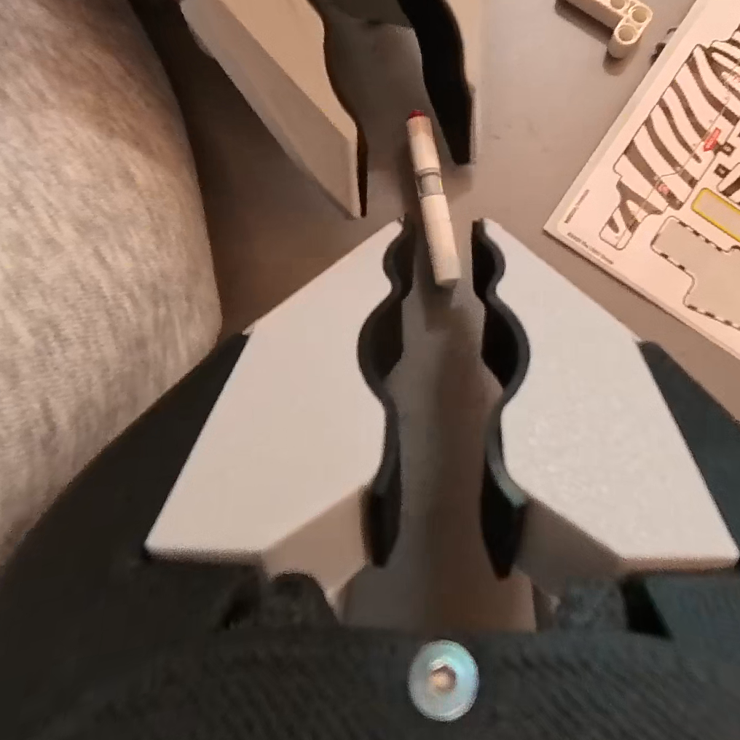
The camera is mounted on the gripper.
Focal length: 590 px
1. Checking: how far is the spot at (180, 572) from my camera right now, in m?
0.07
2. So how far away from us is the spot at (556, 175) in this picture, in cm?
17
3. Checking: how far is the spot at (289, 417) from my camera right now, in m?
0.08
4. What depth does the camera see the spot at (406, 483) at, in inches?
7
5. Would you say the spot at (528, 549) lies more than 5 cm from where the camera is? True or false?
True.
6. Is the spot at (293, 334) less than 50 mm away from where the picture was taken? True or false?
False.
